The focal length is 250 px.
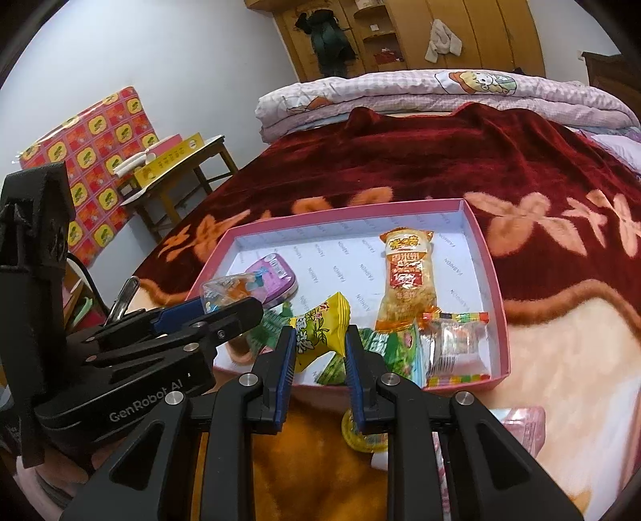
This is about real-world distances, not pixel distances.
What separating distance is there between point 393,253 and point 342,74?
328.6cm

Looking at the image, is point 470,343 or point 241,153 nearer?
point 470,343

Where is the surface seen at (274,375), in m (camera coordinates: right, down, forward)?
(-0.017, 0.039, 0.083)

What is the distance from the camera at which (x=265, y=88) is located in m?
2.095

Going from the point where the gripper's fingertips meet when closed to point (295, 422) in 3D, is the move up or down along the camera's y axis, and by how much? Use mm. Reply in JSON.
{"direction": "down", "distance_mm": 74}

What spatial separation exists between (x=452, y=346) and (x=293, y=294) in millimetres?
149

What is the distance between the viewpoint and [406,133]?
0.509 metres

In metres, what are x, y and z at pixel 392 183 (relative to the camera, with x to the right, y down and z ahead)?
(0.105, -0.126, 0.339)

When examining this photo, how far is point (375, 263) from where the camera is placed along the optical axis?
8.95 inches

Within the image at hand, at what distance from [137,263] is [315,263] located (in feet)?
4.524

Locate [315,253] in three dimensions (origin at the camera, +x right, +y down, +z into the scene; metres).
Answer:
(-0.006, -0.017, 0.263)

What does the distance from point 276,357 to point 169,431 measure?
2.07 inches

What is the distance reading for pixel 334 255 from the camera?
25.2 centimetres

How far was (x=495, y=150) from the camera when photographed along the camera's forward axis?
1.137ft

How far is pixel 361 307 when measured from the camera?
0.200 m

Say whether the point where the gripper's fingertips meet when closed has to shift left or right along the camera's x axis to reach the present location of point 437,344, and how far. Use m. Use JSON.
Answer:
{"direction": "right", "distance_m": 0.072}

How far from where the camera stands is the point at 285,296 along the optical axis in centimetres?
22.7

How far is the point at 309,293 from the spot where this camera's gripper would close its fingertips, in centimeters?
10.0

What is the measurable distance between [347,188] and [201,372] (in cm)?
32.5

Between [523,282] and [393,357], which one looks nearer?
[393,357]

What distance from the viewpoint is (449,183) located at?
0.987ft

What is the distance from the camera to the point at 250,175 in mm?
609

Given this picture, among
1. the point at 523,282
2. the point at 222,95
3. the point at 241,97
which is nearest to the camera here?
the point at 523,282

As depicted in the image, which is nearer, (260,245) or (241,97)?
(260,245)

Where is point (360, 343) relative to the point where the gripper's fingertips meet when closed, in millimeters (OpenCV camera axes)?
(15, -5, -28)

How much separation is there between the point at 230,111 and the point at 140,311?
7.244ft

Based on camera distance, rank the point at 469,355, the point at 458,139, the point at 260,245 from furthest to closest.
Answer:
the point at 458,139
the point at 260,245
the point at 469,355
